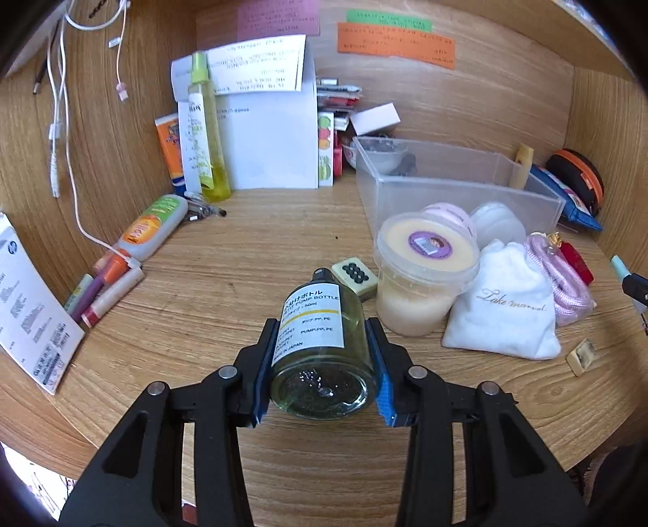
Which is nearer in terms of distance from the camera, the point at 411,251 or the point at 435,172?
the point at 411,251

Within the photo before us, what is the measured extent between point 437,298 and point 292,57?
0.263 metres

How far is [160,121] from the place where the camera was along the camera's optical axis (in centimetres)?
25.5

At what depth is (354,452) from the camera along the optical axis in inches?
4.06

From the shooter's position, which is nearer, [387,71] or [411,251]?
[411,251]

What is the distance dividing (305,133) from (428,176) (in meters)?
0.193

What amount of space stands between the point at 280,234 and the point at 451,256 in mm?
175

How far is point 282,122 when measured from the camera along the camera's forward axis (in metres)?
0.287

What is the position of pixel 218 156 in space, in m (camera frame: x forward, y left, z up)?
(0.295, 0.143, 0.144)

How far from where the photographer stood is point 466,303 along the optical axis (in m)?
0.151

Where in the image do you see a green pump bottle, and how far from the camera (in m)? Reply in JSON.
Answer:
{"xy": [320, 344], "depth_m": 0.081}

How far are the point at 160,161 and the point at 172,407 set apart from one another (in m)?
0.360

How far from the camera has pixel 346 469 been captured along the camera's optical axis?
0.095 metres

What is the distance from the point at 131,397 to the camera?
113 millimetres

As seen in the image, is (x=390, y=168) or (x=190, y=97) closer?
(x=190, y=97)

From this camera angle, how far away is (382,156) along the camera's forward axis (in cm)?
32.6

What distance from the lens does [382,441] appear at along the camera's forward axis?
0.351 ft

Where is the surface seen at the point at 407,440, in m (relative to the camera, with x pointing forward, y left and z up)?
(0.105, -0.046, -0.098)

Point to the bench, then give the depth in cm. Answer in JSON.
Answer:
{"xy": [244, 250], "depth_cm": 23.7}
